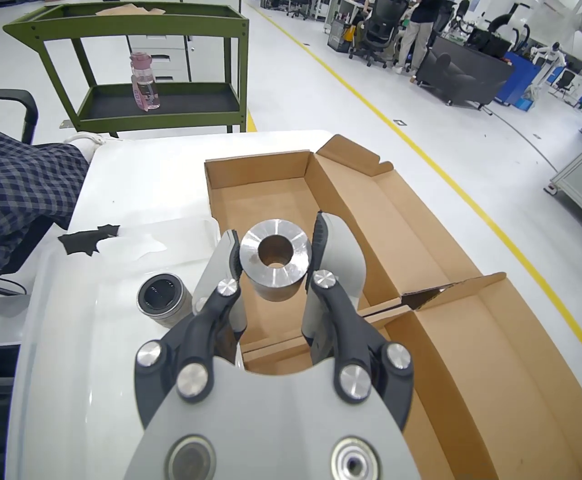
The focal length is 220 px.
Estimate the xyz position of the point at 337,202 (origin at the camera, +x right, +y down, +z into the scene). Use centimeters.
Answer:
(9.3, -4.8, 37.2)

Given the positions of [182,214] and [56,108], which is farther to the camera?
[56,108]

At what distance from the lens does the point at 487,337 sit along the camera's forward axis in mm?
286

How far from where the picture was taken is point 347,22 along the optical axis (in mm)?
3174

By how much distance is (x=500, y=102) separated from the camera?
2.799 meters

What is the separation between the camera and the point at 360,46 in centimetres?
301.2

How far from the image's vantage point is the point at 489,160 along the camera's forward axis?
1796 mm

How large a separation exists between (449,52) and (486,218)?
2.294m

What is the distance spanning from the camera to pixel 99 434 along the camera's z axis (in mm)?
212

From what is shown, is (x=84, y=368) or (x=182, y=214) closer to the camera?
(x=84, y=368)

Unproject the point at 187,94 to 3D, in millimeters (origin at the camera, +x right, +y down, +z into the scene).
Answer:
(-470, -668, 1041)

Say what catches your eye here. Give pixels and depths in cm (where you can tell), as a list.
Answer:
- green cart (137, 68): 82.5 cm
- bushing (276, 257)
- bearing (163, 299)

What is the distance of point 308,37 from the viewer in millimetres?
3507

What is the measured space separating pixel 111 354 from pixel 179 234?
0.563ft

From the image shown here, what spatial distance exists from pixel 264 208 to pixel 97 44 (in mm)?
3698

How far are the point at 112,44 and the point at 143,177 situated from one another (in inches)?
134.14

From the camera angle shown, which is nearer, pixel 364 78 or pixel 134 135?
pixel 134 135

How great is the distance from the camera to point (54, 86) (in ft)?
2.079
